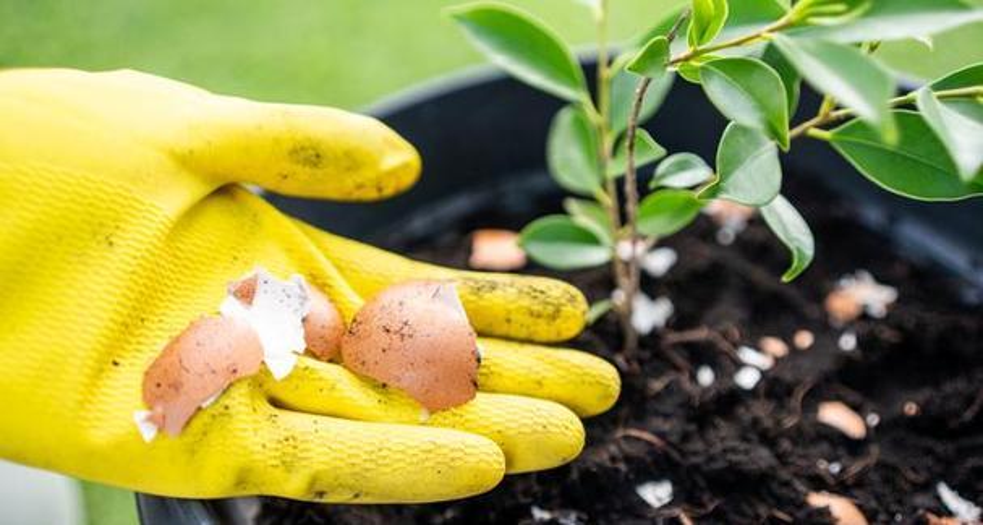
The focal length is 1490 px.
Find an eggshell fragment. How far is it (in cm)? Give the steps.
Position in the image: (417, 344)
Edges: (360, 310), (476, 379)
Span in the image = √((476 − 360)² + (379 − 310)²) = 135 px
Real span ≈ 3.6 cm
Depth = focal length × real span ÷ span in the image = 1490 × 3.6 ÷ 135 = 39.7 cm
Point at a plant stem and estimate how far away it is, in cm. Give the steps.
Position in the image: (632, 204)
Edges: (625, 360), (684, 10)
Span in the image = √((684 − 625)² + (360 − 10)²) = 355 px
Real span ≈ 10.4 cm
Depth = focal length × real span ÷ span in the image = 1490 × 10.4 ÷ 355 = 43.7 cm
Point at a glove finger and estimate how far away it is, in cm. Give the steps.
Position in the image: (478, 417)
Edges: (264, 378), (582, 443)
Span in the image = √((582 − 264)² + (443 − 378)²) = 325 px
Real span ≈ 8.7 cm
Depth = focal length × real span ÷ span in the image = 1490 × 8.7 ÷ 325 = 39.9 cm
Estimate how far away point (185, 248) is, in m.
0.401
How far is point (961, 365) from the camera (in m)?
0.479
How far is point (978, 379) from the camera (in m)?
0.469
